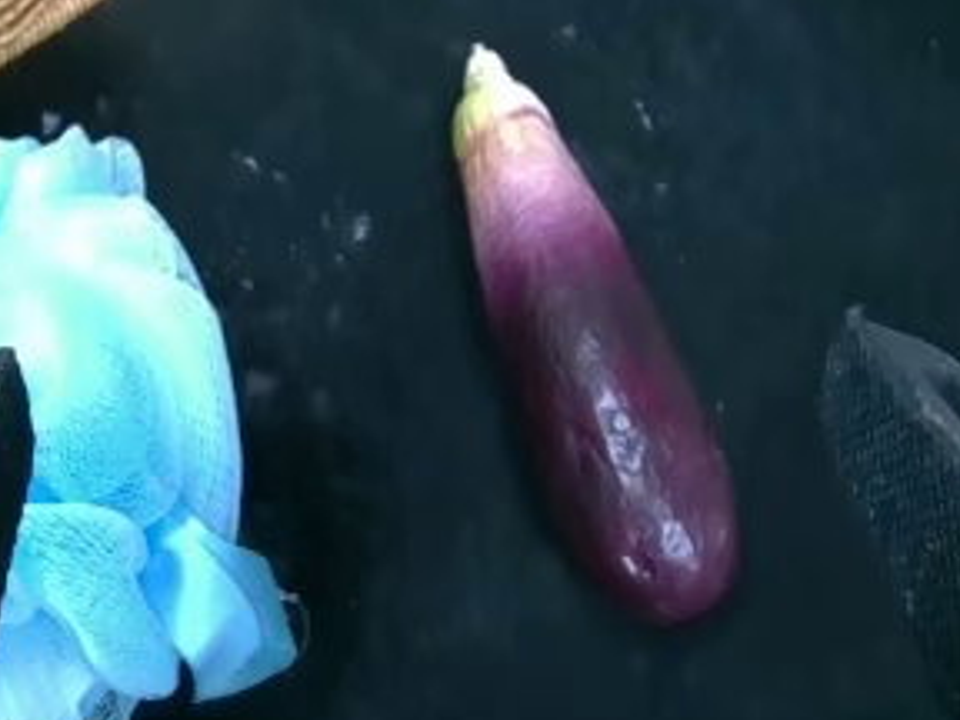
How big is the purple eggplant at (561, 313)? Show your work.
True size ≈ 15.1 cm
Endpoints: (463, 98), (698, 614)
Size in pixels = √((698 - 463)² + (614 - 98)²) = 567 px
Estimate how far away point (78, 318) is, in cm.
17.7
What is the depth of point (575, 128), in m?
0.32
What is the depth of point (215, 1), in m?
0.32
